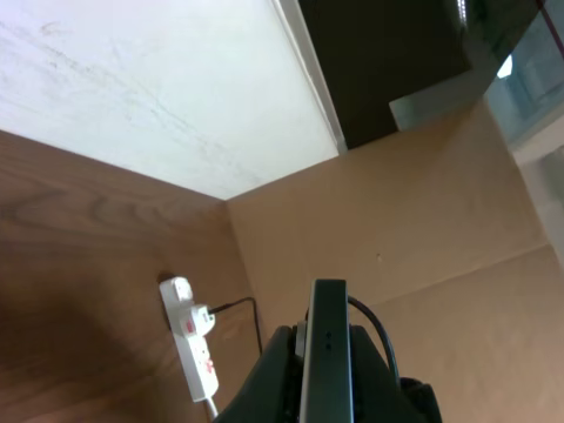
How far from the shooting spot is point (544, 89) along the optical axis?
2.74 meters

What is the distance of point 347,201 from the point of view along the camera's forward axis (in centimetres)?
101.8

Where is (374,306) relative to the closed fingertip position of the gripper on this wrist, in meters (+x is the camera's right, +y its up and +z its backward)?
(0.229, -0.210, -0.870)

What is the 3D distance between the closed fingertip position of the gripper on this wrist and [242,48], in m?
0.44

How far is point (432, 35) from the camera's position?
29.51 inches

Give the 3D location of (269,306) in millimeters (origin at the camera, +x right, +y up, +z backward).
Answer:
(-31, -256, -1043)

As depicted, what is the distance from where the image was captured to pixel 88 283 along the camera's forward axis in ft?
1.72

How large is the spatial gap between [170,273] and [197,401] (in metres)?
0.23

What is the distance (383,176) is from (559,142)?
2196 millimetres

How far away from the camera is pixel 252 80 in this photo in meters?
0.55

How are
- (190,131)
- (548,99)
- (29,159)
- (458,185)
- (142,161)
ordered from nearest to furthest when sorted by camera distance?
(29,159)
(190,131)
(142,161)
(458,185)
(548,99)

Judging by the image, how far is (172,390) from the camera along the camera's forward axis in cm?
60.3

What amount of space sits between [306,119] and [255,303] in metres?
0.55

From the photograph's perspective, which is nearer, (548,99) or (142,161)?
(142,161)

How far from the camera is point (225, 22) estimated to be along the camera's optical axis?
417 mm

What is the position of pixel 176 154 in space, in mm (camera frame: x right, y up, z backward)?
(-186, 102, -708)

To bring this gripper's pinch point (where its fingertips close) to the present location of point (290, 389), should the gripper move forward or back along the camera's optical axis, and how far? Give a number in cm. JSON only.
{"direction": "back", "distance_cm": 1.8}

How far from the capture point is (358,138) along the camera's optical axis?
1.02 meters

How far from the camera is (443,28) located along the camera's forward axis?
741 millimetres

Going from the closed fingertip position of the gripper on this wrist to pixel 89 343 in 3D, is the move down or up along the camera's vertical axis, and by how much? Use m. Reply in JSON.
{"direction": "down", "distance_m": 0.128}

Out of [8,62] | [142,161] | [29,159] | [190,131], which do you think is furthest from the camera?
[142,161]

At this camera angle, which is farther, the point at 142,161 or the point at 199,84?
the point at 142,161

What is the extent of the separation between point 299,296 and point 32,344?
680 millimetres

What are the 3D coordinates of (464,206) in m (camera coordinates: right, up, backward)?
(0.464, 0.014, -0.926)

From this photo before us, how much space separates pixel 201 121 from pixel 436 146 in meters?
0.64

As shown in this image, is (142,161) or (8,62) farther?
(142,161)

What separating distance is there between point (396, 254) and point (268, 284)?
354mm
